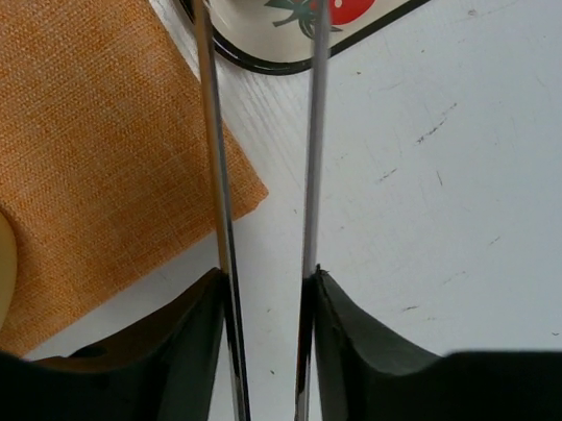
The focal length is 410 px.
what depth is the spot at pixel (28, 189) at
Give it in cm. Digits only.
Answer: 19.3
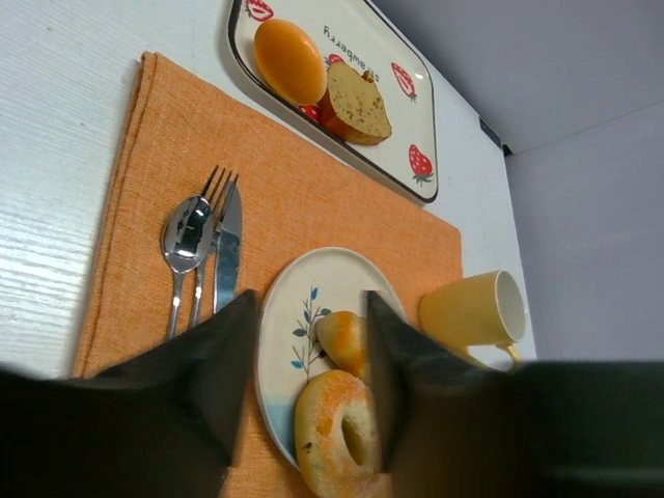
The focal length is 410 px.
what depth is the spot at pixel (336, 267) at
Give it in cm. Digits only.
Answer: 39.4
